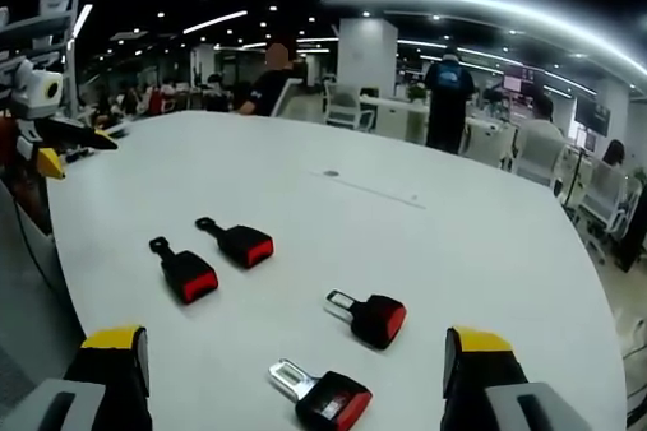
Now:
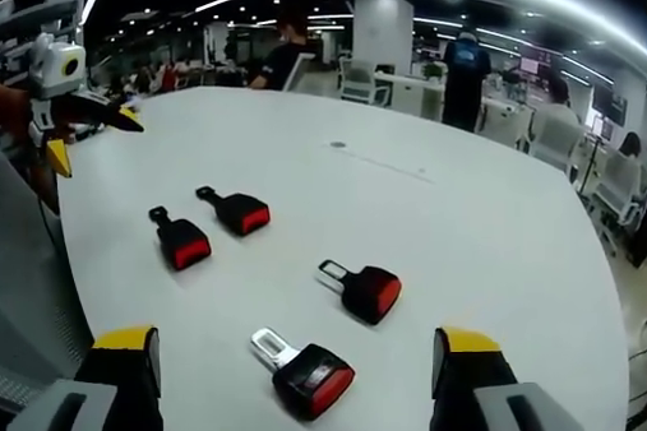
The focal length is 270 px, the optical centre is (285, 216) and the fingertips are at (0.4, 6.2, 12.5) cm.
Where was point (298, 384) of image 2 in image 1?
[321, 410]
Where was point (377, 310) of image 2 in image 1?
[386, 335]
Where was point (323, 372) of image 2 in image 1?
[344, 397]
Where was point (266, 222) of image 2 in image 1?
[269, 254]
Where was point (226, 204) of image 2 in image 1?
[228, 236]
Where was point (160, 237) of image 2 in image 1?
[164, 270]
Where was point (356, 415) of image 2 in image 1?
out of view
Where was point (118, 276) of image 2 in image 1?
[123, 307]
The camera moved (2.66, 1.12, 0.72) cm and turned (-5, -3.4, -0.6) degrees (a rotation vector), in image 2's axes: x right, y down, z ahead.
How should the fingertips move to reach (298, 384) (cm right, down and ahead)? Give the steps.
In image 1: (321, 410)
Lens distortion: too large to triangulate
Depth by eye ≈ 16.2 cm
Right of the camera ≈ 0.9 cm
Down from the camera ≈ 11.7 cm
From the fingertips = (right, down, depth) - fingertips = (0.9, 11.7, 16.2) - (0.4, 6.2, 12.5) = (0.5, 5.5, 3.7) cm
Would the fingertips close on that exact spot? no
